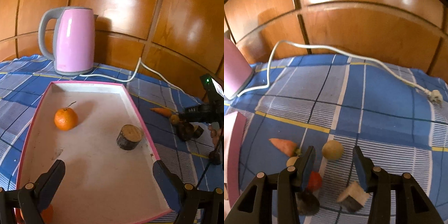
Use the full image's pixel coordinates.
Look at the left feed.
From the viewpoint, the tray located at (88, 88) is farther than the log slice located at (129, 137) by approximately 12.2 centimetres.
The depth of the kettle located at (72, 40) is 30.7 centimetres.
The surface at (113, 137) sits 20.5 centimetres from the camera.
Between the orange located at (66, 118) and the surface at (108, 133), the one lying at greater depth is the surface at (108, 133).
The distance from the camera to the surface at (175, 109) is 35.0 centimetres.
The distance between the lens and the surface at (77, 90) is 29.5 centimetres.
